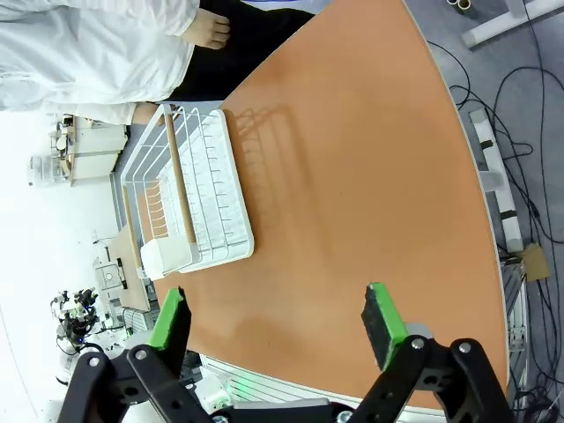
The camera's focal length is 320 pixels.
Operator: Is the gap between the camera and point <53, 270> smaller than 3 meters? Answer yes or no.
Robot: No.
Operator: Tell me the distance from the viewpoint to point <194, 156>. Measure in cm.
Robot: 77.6 centimeters.
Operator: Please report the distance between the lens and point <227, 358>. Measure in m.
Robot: 0.786 meters.
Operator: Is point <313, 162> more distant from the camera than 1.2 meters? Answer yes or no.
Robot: No.
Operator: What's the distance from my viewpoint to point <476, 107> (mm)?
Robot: 1008 millimeters.
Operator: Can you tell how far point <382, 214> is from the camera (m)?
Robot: 0.403 meters.
